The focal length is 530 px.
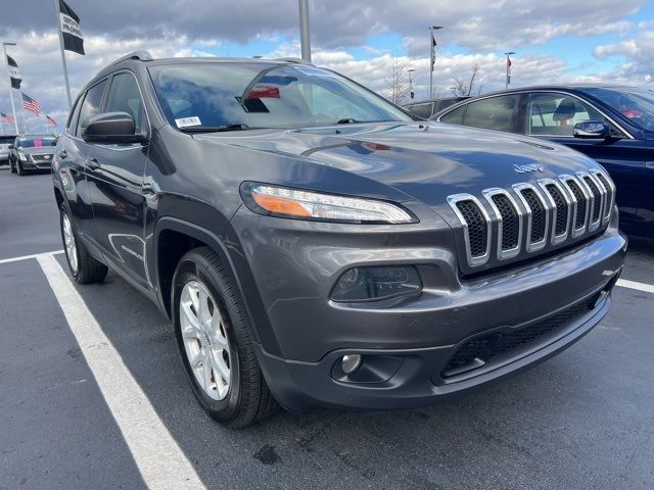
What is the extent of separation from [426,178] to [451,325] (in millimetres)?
548

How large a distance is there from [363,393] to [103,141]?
1.88 m

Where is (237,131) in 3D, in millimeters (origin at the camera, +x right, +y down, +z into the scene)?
(-447, -570, 2635)

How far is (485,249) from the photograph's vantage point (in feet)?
6.16

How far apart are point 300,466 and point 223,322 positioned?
0.67m

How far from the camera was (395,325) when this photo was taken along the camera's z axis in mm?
1720

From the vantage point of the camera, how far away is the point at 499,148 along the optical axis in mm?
2340

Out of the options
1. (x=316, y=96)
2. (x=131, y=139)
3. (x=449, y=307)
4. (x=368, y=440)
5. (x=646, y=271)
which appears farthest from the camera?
(x=646, y=271)

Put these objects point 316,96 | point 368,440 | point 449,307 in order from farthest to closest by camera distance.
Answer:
1. point 316,96
2. point 368,440
3. point 449,307

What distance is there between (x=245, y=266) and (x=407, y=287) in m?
0.59

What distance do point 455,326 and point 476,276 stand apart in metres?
0.24

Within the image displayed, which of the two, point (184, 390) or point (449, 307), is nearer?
point (449, 307)

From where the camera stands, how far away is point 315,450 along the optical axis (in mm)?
2242

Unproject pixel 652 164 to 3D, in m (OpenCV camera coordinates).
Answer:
(2.80, -0.69, 4.52)

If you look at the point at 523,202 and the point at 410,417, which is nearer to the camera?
the point at 523,202

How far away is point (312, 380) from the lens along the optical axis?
6.07ft

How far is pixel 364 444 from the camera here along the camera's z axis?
89.4 inches

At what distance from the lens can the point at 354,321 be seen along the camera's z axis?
173cm

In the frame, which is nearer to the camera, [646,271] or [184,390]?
[184,390]

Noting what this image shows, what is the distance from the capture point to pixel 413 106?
12.0m

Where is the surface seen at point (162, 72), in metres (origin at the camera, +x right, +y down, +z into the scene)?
(-0.94, -0.99, 3.03)

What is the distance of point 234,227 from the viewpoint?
6.40 feet

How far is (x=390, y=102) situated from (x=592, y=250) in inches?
77.6
